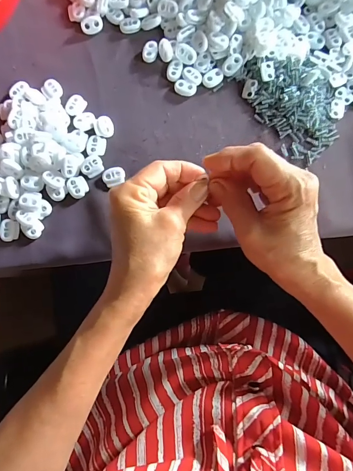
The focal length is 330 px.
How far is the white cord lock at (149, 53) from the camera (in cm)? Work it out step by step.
Edge pixels: (150, 40), (150, 63)
Physical span ≈ 2.4 cm
Apparent span = 63 - 40 = 23 px
Distance from the camera = focal length · physical span / apparent span = 330 · 2.4 / 23 = 34.4 cm
